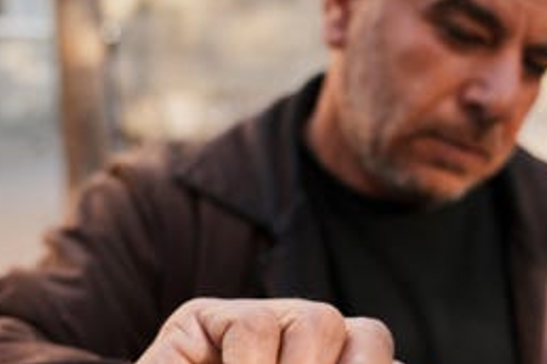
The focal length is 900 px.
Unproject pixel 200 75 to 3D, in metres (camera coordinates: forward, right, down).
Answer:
(5.50, -0.44, -0.64)

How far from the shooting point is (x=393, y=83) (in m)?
1.56

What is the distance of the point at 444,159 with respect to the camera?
1550mm

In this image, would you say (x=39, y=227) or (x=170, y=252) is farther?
(x=39, y=227)

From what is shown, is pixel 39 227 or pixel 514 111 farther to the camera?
pixel 39 227

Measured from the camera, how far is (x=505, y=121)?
1.52 metres

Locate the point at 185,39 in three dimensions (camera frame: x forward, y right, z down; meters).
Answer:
(5.48, -0.52, -0.85)

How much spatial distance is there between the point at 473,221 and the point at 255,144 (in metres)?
0.43

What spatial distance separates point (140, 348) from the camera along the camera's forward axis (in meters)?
1.50

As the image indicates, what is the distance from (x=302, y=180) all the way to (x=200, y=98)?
397cm

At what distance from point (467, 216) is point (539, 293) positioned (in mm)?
215

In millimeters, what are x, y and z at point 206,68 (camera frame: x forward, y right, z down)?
(5496, -398, -674)

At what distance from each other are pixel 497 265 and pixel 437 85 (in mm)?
356

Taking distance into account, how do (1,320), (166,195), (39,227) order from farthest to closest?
(39,227)
(166,195)
(1,320)

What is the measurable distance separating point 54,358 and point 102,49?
125 inches

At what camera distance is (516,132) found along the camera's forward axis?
1.56 meters

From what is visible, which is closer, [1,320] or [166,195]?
[1,320]

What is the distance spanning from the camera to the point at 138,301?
1477mm

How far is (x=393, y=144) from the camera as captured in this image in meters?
1.56

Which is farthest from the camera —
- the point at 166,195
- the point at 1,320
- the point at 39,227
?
the point at 39,227

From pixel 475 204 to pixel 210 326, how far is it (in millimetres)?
953

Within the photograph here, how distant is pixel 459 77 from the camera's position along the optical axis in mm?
1533

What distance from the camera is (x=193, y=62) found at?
550 cm
